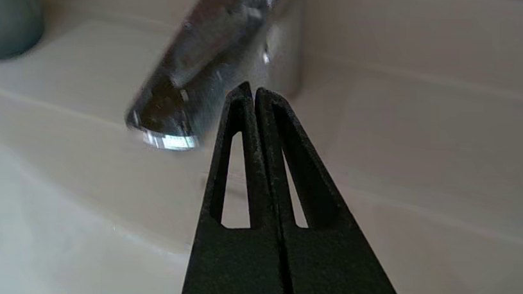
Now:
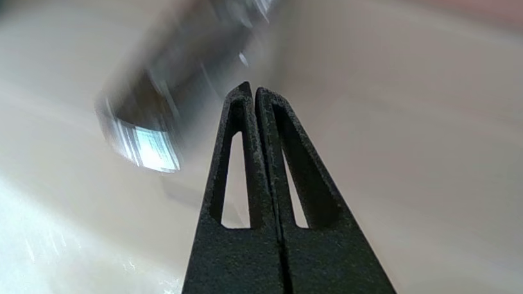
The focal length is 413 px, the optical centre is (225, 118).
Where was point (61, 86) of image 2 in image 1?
[100, 96]
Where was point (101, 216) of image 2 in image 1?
[147, 213]
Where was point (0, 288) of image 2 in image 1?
[63, 284]
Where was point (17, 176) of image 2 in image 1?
[69, 183]
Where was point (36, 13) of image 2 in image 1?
[73, 33]
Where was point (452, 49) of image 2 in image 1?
[468, 17]
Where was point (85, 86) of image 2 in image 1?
[120, 93]
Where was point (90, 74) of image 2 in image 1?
[125, 82]
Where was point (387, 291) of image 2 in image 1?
on the gripper
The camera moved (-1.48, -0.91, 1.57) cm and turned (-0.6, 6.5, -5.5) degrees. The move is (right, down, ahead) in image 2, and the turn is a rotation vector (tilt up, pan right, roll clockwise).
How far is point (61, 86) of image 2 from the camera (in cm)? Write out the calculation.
Match in image 1: (100, 96)
Lens distortion: small
With the camera's turn undone = (100, 96) rotated by (0.6, -6.5, 5.5) degrees = (50, 76)
Disparity in x = 50 - 61 = -11 px
Pixels from centre = 50 - 225 = -175 px
Depth = (focal length · move right - pixels from centre · move ahead) / disparity = (413 · (-1.48) - (-175) · 1.57) / (-11) = (-611.24 - (-274.75)) / (-11) = -336.49 / (-11) = 30.6 cm
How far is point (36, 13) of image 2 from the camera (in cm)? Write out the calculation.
Match in image 1: (73, 33)
Lens distortion: small
With the camera's turn undone = (73, 33) rotated by (0.6, -6.5, 5.5) degrees = (27, 7)
Disparity in x = 27 - 36 = -9 px, too small to triangulate
Estimated depth ≈ 34.4 cm
